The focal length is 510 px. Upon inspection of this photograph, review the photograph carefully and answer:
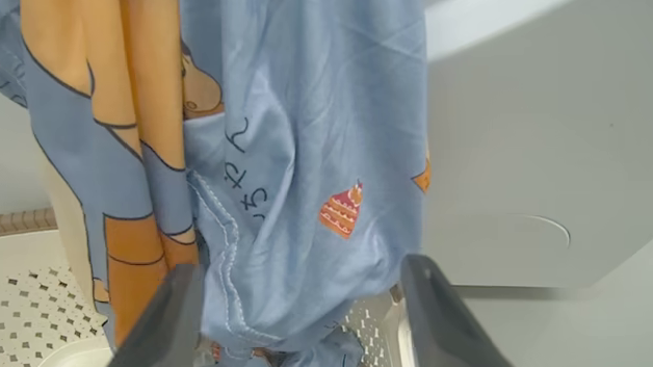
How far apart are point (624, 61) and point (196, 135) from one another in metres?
0.17

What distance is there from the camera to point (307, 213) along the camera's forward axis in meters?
0.18

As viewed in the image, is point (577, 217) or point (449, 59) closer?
point (449, 59)

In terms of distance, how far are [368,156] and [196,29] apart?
0.07 meters

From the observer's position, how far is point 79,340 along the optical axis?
36.6 centimetres

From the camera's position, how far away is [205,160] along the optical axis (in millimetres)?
182

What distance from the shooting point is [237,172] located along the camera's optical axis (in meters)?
0.18

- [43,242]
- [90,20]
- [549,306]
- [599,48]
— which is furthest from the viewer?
[549,306]

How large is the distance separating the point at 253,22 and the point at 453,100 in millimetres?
105

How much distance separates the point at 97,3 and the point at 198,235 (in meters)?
0.09

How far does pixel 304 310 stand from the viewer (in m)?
0.18

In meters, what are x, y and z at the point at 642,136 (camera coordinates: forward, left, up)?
(0.258, -0.154, 0.023)

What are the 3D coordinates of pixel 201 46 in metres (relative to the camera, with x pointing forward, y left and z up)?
(0.165, 0.040, 0.044)

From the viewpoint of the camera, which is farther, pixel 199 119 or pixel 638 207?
pixel 638 207

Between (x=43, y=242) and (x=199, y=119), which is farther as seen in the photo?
(x=43, y=242)

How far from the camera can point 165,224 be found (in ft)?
0.64

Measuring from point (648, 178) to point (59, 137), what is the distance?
294 mm

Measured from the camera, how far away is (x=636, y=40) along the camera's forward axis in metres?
0.21

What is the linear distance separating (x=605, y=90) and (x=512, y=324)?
26.1 cm

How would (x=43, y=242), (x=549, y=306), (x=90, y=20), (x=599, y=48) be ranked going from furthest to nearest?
1. (x=549, y=306)
2. (x=43, y=242)
3. (x=599, y=48)
4. (x=90, y=20)

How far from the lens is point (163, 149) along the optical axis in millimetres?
177

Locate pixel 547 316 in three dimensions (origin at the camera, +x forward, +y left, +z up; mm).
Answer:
(441, -189, -115)

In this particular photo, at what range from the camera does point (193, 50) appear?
16.6 centimetres
